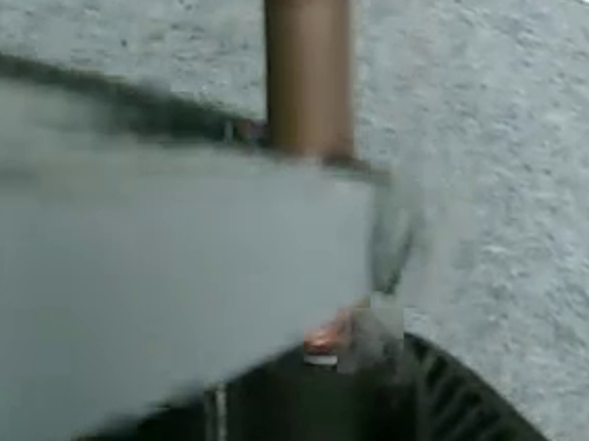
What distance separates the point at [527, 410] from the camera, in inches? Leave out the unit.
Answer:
10.3
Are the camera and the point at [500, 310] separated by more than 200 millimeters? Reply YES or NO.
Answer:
YES
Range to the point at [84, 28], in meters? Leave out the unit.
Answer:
0.374
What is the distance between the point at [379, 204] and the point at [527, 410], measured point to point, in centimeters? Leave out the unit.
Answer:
17.0
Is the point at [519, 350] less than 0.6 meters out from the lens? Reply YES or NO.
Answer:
YES
